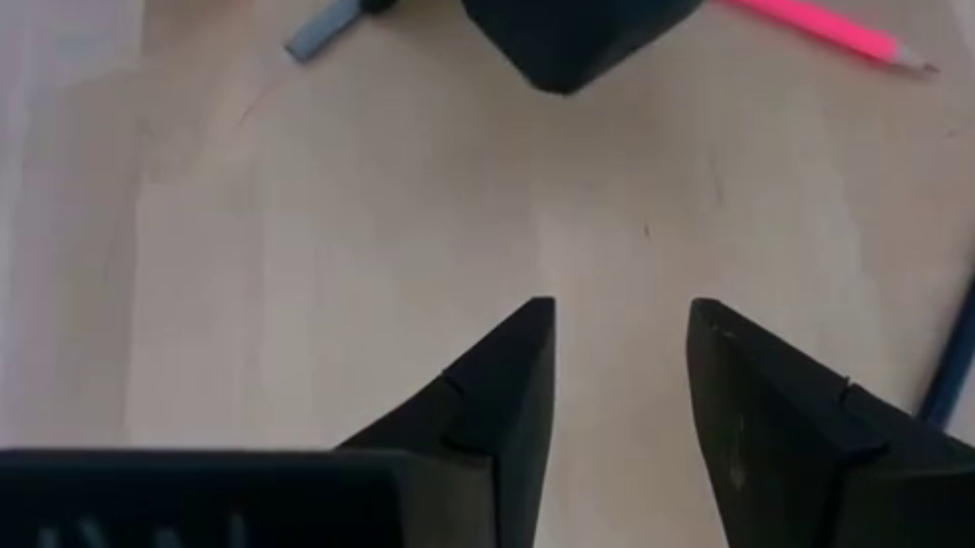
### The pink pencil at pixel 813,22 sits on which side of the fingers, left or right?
right

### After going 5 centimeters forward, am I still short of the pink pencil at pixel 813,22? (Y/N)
Y

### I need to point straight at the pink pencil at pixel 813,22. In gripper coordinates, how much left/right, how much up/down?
6.8 centimeters right, 4.5 centimeters up

